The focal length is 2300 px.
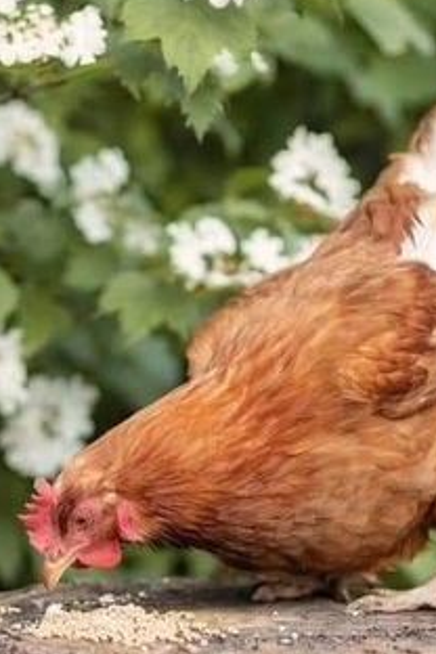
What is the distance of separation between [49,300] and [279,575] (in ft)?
3.95

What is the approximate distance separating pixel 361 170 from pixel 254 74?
1386 mm

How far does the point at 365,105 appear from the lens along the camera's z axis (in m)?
6.32

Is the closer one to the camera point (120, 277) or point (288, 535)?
point (288, 535)

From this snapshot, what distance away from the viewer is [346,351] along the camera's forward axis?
412 centimetres

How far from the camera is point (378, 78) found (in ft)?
20.2

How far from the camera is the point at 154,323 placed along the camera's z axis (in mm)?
4865

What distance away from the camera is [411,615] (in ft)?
13.5

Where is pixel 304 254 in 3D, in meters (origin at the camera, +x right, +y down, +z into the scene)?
(0.19, -0.16, 4.98)

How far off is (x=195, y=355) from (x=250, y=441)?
336 mm

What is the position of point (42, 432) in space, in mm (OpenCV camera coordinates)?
(-401, 242, 5249)

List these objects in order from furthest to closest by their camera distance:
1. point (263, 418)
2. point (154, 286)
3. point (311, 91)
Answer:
point (311, 91), point (154, 286), point (263, 418)

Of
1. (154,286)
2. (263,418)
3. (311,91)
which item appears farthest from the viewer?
(311,91)

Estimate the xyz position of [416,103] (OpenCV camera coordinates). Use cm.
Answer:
(54, -61, 634)

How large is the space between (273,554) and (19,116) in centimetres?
152

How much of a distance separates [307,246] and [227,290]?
0.23m

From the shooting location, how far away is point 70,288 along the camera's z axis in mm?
5300

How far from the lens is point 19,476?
5634mm

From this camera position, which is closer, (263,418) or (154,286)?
(263,418)

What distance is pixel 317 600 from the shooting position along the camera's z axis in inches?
167

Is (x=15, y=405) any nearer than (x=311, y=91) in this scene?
Yes

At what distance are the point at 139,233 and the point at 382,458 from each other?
1191mm

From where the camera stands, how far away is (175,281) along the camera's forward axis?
16.3 ft
